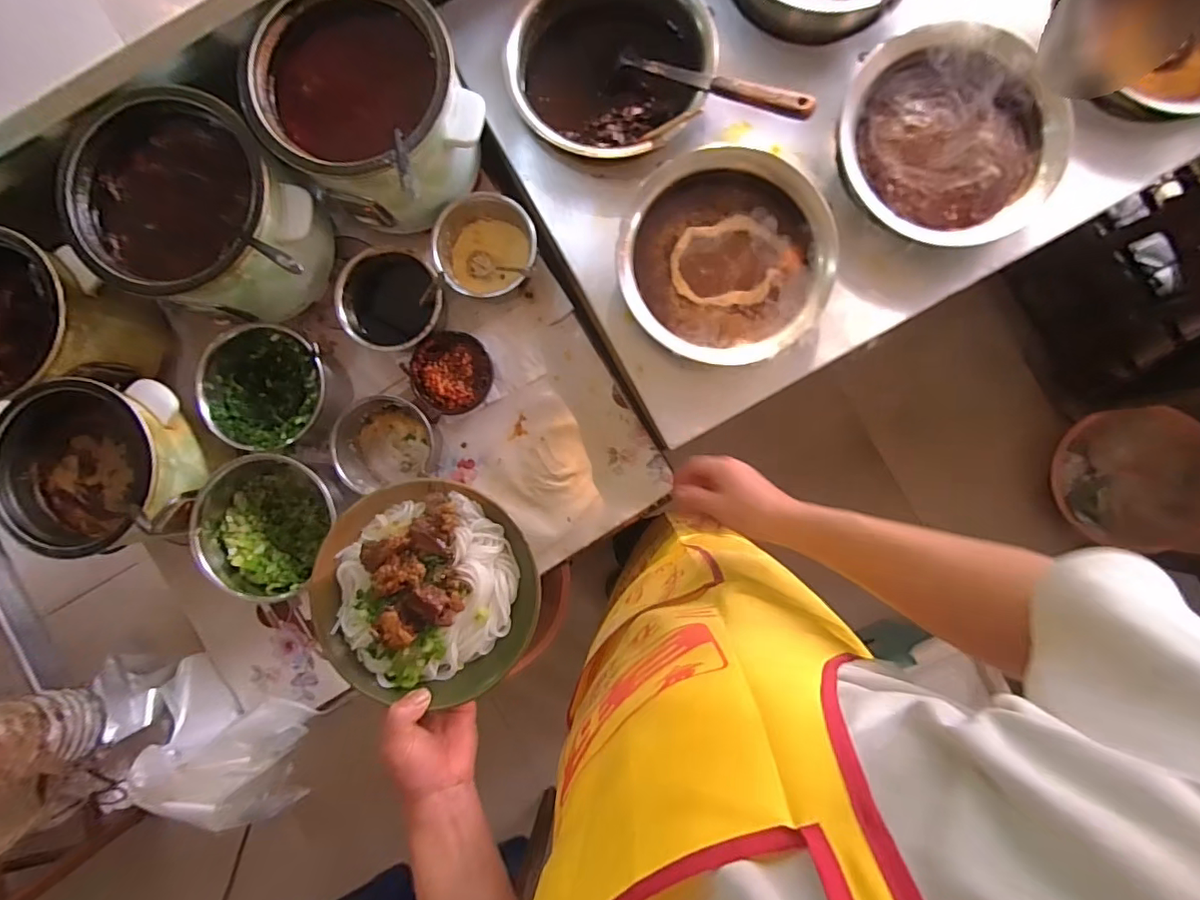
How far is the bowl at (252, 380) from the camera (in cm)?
71.6
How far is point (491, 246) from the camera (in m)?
0.69
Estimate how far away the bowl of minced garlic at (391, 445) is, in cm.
73.8
